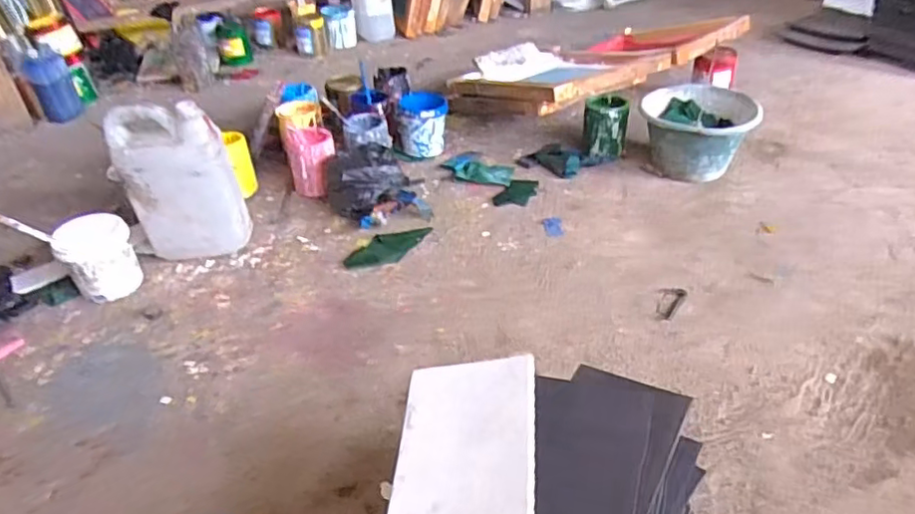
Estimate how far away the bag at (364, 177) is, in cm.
135.2
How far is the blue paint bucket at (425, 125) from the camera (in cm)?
154.0
